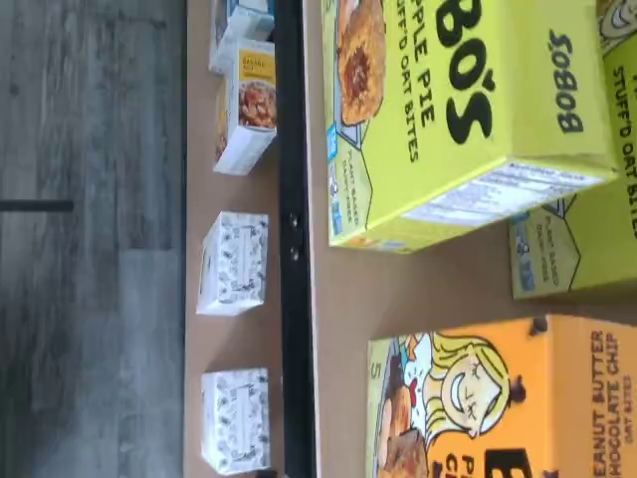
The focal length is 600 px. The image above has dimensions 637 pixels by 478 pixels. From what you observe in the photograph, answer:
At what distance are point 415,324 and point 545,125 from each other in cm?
15.9

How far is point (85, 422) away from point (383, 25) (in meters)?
0.840

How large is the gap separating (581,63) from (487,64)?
33 millimetres

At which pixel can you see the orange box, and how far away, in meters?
(498, 399), 0.200 meters

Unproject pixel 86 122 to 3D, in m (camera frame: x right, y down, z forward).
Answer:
(-0.405, -0.213, 1.016)

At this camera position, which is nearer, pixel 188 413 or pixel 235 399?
pixel 235 399

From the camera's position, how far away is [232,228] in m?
0.793

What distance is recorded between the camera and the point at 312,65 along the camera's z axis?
0.350 meters

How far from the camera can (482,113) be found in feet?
0.673

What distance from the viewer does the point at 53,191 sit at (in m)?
0.975

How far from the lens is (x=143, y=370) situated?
96.4 centimetres

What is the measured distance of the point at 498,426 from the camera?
0.198 meters

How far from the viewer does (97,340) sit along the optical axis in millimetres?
950

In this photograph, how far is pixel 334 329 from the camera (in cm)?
31.6

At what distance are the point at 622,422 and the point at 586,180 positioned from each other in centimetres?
8.2

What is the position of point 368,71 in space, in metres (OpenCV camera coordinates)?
(0.020, -0.085, 0.286)

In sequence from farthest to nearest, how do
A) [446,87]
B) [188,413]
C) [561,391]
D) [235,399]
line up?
[188,413]
[235,399]
[446,87]
[561,391]

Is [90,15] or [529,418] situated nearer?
[529,418]
